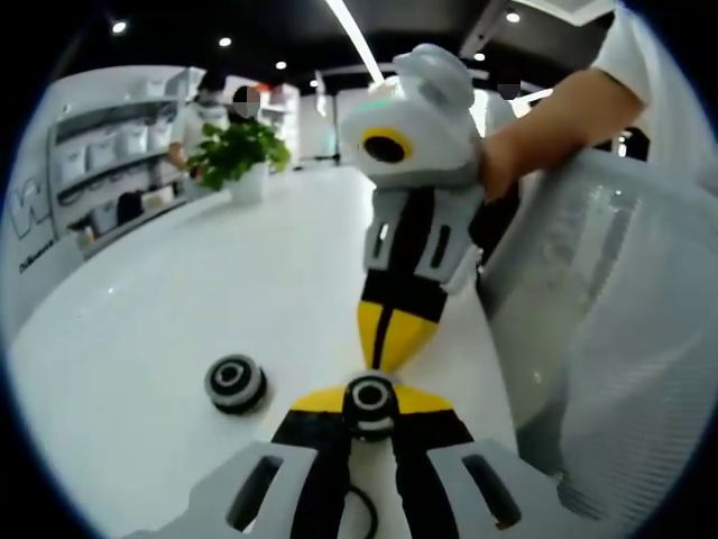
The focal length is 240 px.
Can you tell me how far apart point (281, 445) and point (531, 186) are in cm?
28.8

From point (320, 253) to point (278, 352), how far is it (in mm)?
181

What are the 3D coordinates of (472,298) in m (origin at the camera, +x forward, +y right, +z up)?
(0.227, 0.109, -0.023)

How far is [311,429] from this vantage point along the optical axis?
7.3cm

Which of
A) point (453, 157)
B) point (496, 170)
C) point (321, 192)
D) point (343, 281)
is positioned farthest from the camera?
point (321, 192)

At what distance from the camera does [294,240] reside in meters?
0.373

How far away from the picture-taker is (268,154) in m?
0.639

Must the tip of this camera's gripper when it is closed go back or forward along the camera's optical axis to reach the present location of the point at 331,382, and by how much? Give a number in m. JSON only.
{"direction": "forward", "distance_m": 0.033}

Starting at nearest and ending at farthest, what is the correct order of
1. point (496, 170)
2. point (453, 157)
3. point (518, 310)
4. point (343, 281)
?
point (453, 157) → point (496, 170) → point (518, 310) → point (343, 281)

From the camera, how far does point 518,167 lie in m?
0.162

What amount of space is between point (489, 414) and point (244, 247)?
15.57 inches

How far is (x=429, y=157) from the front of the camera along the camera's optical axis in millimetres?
110

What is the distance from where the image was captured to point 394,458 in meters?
0.101

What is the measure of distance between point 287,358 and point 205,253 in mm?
308

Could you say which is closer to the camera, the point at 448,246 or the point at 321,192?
the point at 448,246

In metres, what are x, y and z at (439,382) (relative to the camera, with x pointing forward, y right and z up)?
(0.146, 0.050, -0.072)

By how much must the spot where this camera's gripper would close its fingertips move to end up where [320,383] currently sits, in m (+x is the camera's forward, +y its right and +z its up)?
(0.032, -0.034, -0.014)

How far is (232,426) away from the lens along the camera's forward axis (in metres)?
0.111

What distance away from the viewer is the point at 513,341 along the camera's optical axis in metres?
0.178

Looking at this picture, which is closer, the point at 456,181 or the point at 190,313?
the point at 456,181

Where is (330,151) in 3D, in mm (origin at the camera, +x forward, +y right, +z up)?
(1934, -322, 1124)

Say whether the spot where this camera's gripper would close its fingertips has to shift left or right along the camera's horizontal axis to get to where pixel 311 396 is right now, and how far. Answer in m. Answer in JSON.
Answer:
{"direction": "left", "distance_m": 0.028}

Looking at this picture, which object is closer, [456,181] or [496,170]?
[456,181]

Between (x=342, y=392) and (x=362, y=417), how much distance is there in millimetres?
19

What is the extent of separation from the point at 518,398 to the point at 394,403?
0.108 meters

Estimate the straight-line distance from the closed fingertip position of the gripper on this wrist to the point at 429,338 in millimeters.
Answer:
47

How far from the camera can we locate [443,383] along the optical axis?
0.144 meters
